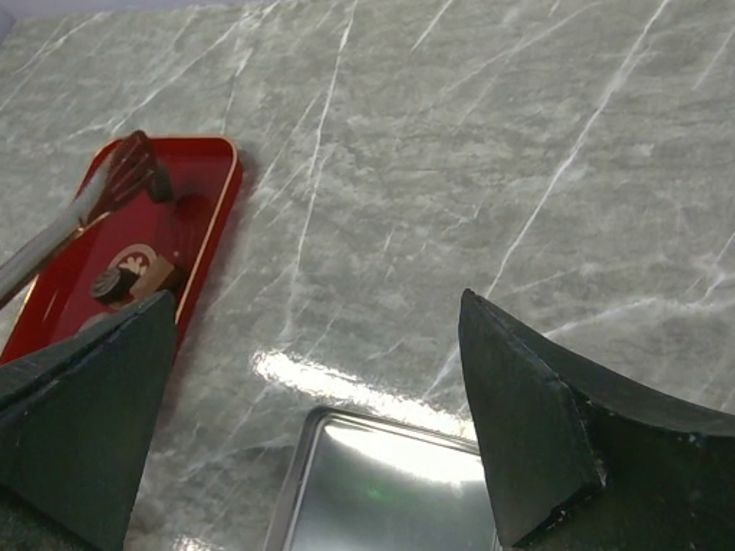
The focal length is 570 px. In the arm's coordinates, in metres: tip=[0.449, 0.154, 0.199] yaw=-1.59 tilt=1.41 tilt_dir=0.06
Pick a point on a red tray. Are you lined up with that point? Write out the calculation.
Red tray: at (181, 231)
Spot straight below the gripper: (475, 430)
Offset right in the picture: about -0.212 m
Offset up in the picture: about 0.167 m
Picture right, in the arm's axes = (cos(yaw), sin(yaw)) = (cos(-1.59), sin(-1.59)) = (-0.019, -1.000)
Picture up, in the arm's axes = (-sin(yaw), cos(yaw)) = (1.000, -0.019)
Move = offset right * picture right + offset up * picture up = -0.212 * (-0.019, -1.000) + 0.167 * (1.000, -0.019) = (0.171, 0.209) m
Goal = tip + move = (0.449, 0.154) + (0.171, 0.209) = (0.620, 0.363) m
Length of the move = sqrt(0.171^2 + 0.209^2) = 0.270 m
Lined up (within 0.02 m)? 0.270 >= 0.02, so no
